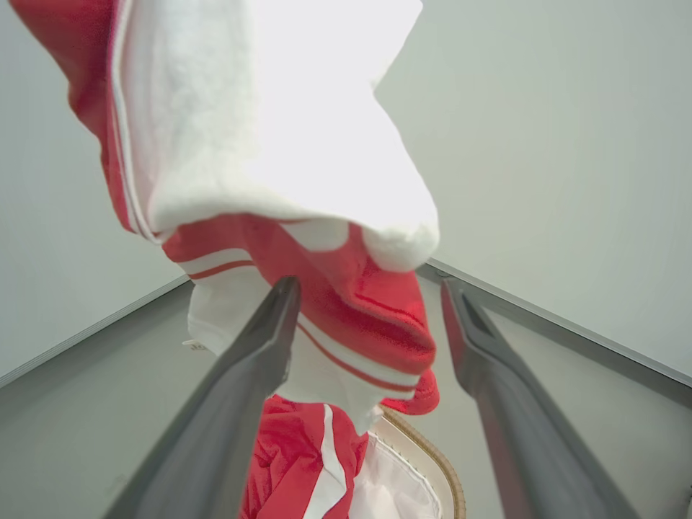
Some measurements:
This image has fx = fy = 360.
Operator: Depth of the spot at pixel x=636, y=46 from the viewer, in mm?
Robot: 418 mm
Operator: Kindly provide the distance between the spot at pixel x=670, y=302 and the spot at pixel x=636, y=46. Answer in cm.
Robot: 38.2 cm
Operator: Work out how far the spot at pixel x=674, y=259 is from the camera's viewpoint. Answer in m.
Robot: 0.498 m
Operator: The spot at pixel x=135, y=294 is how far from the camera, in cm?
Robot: 63.4 cm
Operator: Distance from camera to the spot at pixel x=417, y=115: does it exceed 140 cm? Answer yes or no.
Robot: no
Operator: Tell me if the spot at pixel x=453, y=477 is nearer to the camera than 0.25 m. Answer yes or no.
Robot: no
